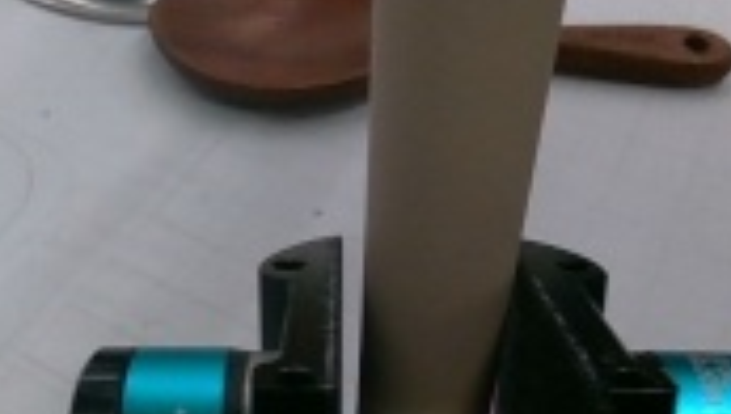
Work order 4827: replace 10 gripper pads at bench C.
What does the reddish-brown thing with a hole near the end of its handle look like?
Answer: It looks like a wooden spoon, ladle or similar kitchen utensil, partly hidden from view.
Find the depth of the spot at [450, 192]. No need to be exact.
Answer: about 86 mm
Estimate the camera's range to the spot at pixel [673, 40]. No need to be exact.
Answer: about 352 mm
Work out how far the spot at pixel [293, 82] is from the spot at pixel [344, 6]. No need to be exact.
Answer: about 45 mm
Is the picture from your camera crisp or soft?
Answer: It is rather soft and blurry, with little fine detail.
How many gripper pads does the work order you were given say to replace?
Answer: 10 gripper pads
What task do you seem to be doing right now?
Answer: I seem to be gripping or lining up on a long item between my jaws, above a table with kitchenware on it.
